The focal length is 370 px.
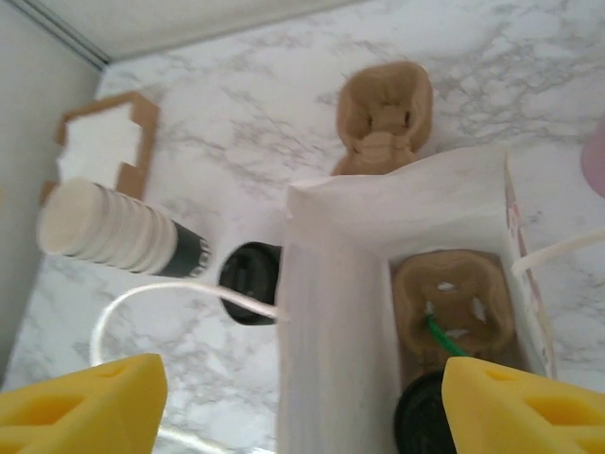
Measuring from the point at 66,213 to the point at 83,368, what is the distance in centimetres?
34.2

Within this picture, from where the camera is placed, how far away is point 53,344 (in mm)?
649

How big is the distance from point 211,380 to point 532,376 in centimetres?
48.5

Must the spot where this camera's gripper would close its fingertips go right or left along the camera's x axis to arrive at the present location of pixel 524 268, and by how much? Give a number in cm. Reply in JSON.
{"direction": "right", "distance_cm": 8.9}

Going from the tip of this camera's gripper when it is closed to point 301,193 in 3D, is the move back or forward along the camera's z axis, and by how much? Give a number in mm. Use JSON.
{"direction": "forward", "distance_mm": 122}

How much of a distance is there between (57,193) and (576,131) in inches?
22.53

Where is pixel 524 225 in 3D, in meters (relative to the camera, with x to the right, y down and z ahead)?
(0.236, -0.005, 0.393)

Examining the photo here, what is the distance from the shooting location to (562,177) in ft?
1.282

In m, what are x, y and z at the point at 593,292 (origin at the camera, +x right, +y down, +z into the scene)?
(0.278, 0.060, 0.352)

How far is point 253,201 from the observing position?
55.3 cm

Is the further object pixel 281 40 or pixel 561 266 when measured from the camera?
pixel 281 40

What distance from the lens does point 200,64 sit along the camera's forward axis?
69.9 cm

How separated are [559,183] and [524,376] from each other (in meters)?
0.395

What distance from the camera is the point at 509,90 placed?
441 mm

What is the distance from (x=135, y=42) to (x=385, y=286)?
76.9cm

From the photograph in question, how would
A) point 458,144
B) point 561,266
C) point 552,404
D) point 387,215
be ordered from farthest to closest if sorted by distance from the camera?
point 458,144 → point 561,266 → point 387,215 → point 552,404

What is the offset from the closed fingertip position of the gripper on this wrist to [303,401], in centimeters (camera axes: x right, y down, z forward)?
(0.0, 5.5, 10.4)

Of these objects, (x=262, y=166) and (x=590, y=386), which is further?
(x=262, y=166)

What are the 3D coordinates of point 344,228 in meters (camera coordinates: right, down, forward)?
(0.031, -0.001, 0.276)

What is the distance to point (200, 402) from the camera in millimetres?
495

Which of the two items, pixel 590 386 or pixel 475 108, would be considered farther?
pixel 475 108

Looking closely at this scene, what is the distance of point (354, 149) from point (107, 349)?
496 millimetres

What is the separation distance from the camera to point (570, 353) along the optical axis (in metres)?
0.346

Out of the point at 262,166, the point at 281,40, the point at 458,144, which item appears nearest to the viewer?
the point at 458,144

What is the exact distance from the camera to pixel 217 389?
49.0cm

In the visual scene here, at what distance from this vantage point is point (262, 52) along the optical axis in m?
0.638

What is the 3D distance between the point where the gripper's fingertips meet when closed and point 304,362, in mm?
117
